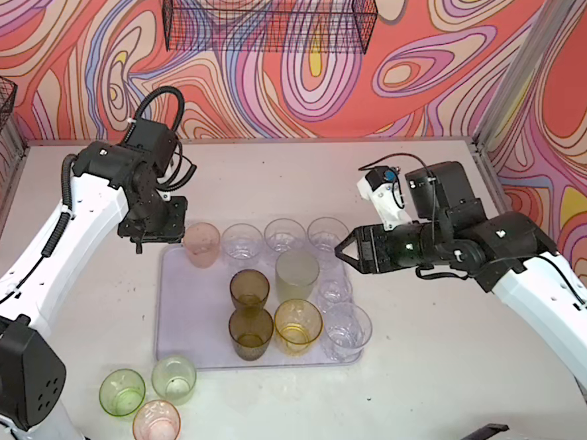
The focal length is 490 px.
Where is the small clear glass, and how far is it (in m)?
(334, 290), 0.931 m
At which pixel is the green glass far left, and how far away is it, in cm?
(122, 391), 83.8 cm
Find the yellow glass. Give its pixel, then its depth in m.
(298, 323), 0.906 m
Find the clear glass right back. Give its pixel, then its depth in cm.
(322, 233), 98.6 cm
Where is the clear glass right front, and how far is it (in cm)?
(348, 329), 91.5 cm
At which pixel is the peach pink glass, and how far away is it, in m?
(201, 241), 1.006 m
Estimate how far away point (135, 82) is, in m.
1.142
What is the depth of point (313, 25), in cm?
103.6
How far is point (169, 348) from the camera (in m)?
0.893
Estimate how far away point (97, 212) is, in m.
0.526
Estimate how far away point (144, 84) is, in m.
1.141
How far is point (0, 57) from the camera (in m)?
1.070
